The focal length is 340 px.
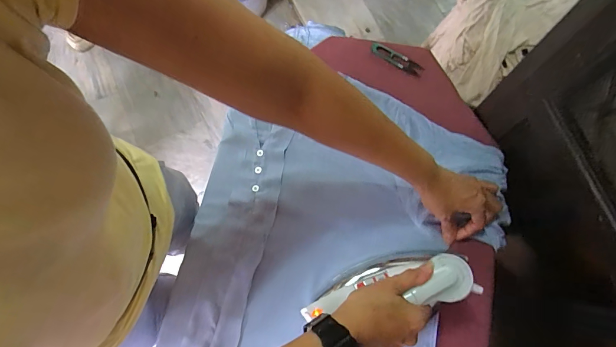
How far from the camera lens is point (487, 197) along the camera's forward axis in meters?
0.47

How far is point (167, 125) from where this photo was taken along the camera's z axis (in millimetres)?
1496

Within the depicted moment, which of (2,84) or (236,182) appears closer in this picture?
(2,84)

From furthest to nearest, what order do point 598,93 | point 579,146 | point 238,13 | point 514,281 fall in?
point 514,281 > point 579,146 > point 598,93 > point 238,13

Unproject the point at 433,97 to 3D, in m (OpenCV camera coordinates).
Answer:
(0.222, -0.135, 0.602)

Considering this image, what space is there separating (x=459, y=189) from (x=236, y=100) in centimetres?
31.6

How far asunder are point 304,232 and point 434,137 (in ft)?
0.87

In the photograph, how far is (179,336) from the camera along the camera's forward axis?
1.651 ft

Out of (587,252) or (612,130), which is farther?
(587,252)

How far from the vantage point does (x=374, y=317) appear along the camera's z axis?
354 mm

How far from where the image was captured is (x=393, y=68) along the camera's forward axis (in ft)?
2.02

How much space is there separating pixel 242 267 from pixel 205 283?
0.215 feet

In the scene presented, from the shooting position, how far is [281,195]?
546 millimetres

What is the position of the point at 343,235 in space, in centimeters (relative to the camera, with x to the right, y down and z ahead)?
(5.5, 9.4, 52.1)

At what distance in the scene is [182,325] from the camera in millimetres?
511

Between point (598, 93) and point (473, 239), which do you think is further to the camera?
point (473, 239)

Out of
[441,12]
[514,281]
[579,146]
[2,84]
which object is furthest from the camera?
[441,12]

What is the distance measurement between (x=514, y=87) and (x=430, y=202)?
7.69 inches

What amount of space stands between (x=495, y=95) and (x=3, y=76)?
567 mm

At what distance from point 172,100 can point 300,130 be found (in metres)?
1.29

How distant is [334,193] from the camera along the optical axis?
541 millimetres

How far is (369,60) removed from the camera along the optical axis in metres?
0.62

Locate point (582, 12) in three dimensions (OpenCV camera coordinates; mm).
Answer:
(273, -160, 339)
